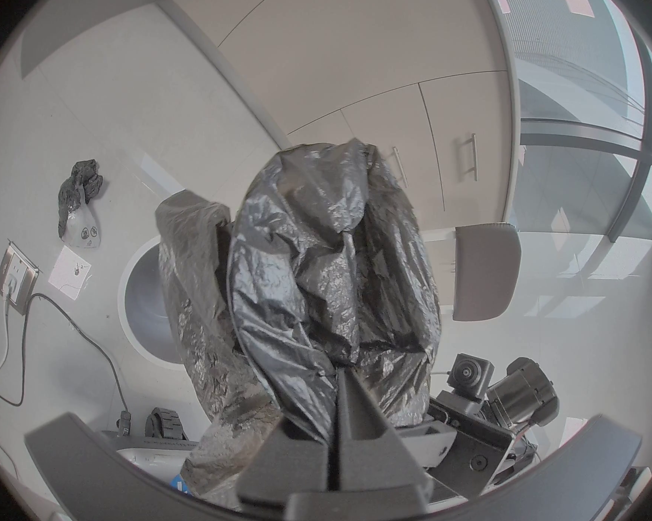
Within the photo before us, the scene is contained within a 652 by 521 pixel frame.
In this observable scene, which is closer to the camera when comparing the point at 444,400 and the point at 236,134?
the point at 444,400

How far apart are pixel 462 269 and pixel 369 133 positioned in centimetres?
49.0

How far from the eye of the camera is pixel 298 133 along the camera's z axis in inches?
22.80

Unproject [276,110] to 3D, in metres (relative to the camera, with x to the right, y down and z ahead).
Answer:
(-0.159, -0.483, 0.516)

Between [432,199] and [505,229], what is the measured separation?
0.936ft

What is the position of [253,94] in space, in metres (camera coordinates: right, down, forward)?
(-0.233, -0.531, 0.477)

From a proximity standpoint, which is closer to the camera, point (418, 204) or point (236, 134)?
point (236, 134)

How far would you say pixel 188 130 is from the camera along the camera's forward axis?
0.43 m

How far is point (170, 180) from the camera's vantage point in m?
0.41

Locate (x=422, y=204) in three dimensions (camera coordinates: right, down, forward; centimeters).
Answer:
(35.7, -21.0, 65.2)

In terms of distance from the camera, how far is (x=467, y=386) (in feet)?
0.35

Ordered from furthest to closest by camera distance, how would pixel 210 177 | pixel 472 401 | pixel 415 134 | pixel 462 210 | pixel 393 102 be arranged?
pixel 462 210
pixel 210 177
pixel 415 134
pixel 393 102
pixel 472 401

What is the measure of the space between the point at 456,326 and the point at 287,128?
1.39 meters

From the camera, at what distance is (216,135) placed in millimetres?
501

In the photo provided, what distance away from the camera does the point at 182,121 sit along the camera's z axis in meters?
0.41

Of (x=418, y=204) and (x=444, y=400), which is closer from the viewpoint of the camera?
(x=444, y=400)

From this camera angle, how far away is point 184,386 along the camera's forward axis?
42.2 centimetres

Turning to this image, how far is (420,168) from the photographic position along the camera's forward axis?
53.6 centimetres

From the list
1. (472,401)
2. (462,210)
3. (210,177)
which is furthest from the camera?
(462,210)

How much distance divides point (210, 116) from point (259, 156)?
0.22 metres

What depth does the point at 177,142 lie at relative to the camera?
40.9 centimetres

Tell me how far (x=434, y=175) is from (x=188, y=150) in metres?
0.75

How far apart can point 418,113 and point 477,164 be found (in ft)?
0.71
